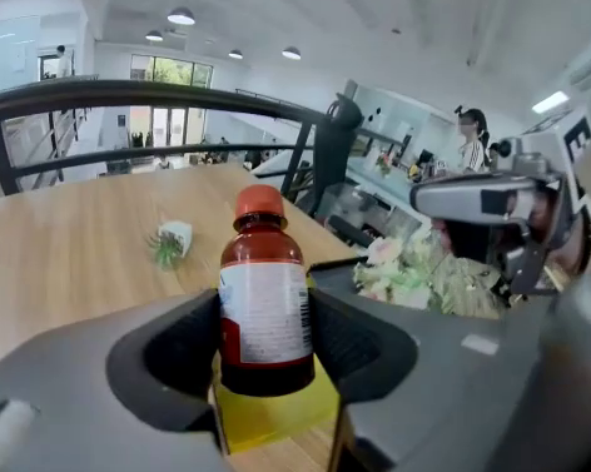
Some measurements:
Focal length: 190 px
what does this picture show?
a gripper holding a brown bottle with a red cap over a wooden table in a bright indoor space.
Determine whether the spot at (372, 177) is positioned at a distance of less than 20 in from the camera.
No
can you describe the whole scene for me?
a gripper holds a small brown bottle with a white label and red cap above a light wooden table, with a little potted plant and some pale flowers nearby. behind the table there's a black railing, and beyond it a bright white room with hanging lights and tall windows. a person with dark hair stands off to the right in the background.
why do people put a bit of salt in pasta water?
it seasons the pasta while it cooks so it tastes less bland.
How much distance separates the camera from the small bottle located at (263, 304)? I need it in inches.
3.2 in
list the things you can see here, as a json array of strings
["brown bottle with a red cap", "gripper jaws", "wooden table", "small potted plant", "pale flowers", "yellow object under the bottle", "black railing", "ceiling lights", "person in the background", "windows"]
Less than 5.7 in between the lens and the red cap located at (261, 205)?
Yes
